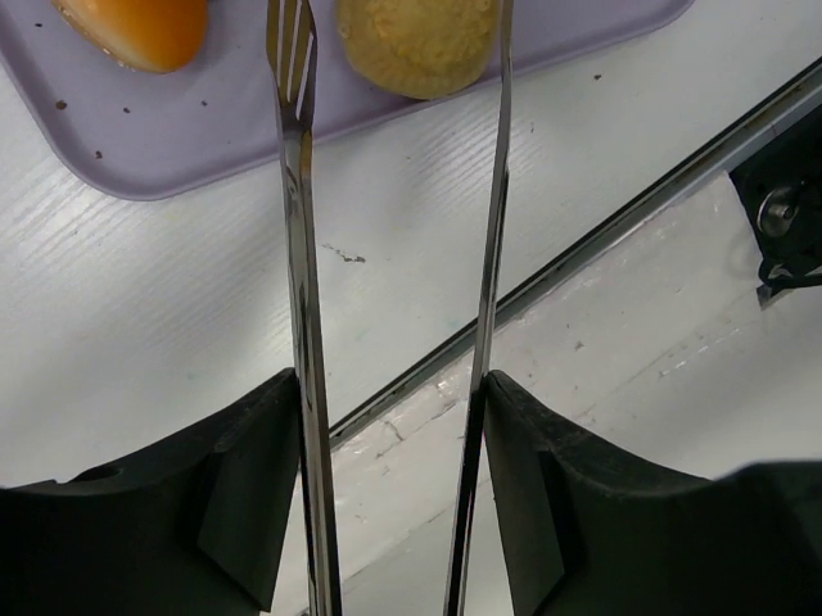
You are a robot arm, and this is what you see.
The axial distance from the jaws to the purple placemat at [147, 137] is 12 cm.
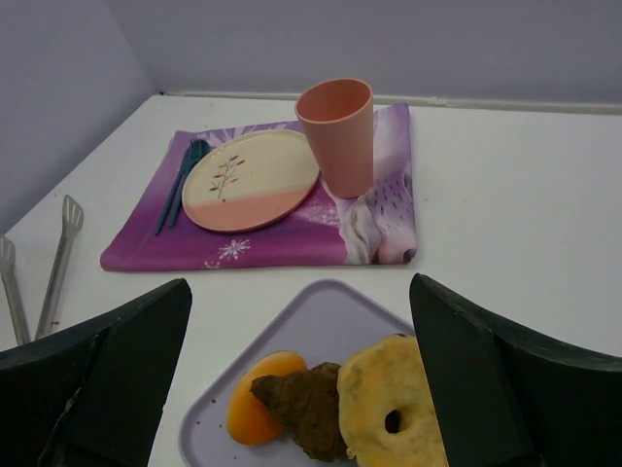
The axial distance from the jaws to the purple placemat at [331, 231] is 21 cm.
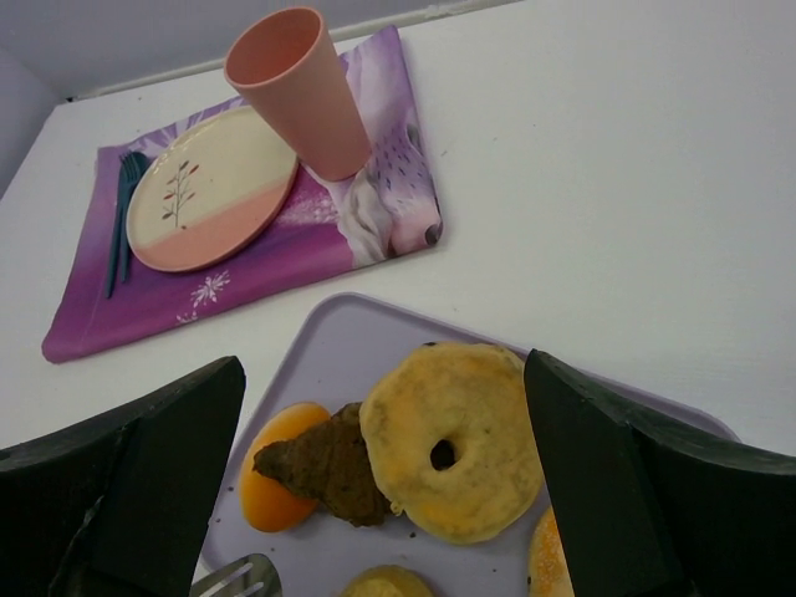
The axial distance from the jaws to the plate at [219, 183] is 34 cm.
